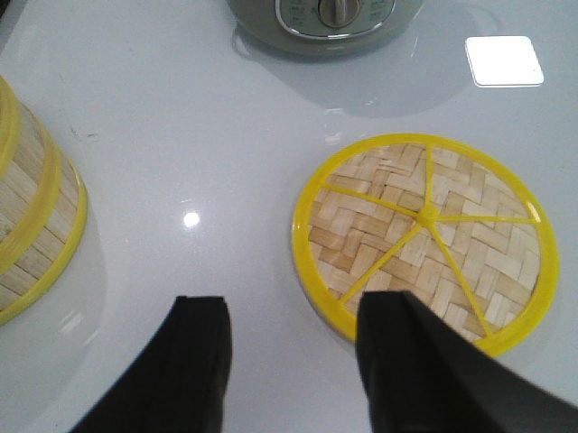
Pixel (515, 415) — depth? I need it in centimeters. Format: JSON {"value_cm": 6.3}
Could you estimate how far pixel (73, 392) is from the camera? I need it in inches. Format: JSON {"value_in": 13.7}
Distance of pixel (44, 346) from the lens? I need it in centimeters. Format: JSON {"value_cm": 36.7}
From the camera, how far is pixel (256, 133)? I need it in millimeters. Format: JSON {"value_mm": 474}
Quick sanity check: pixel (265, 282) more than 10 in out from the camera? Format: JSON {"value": true}
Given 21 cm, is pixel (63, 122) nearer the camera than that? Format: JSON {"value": false}
